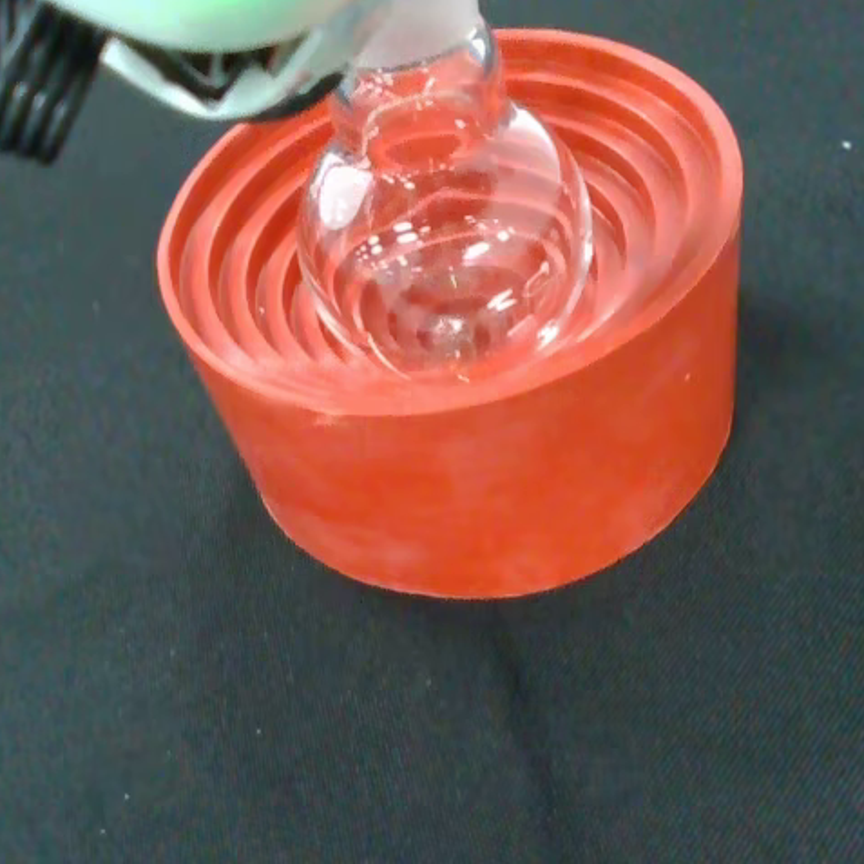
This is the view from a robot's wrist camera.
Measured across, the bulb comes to 2 inches.
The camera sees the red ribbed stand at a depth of 6 inches.
